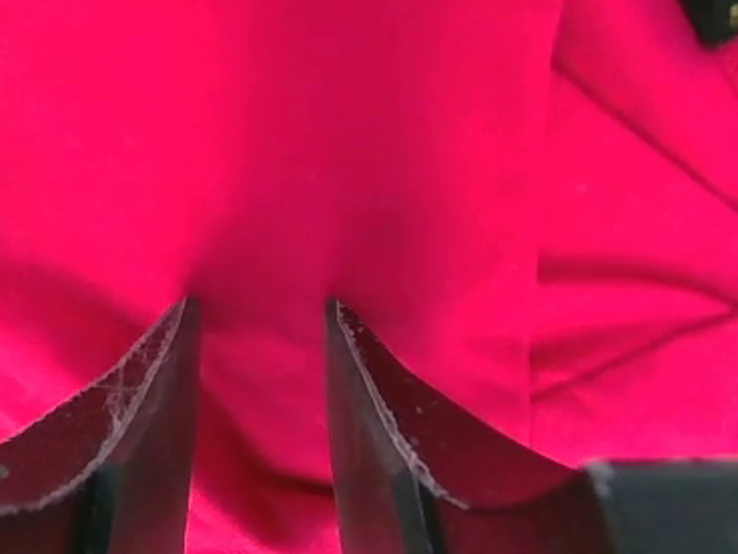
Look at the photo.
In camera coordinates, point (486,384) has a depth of 16 cm.
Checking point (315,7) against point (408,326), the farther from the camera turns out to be point (408,326).
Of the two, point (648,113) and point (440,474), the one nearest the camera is point (440,474).
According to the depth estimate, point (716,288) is 15 cm from the camera.
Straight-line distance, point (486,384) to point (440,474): 8 cm.
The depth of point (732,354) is 16 cm.
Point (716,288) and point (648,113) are 4 cm apart.
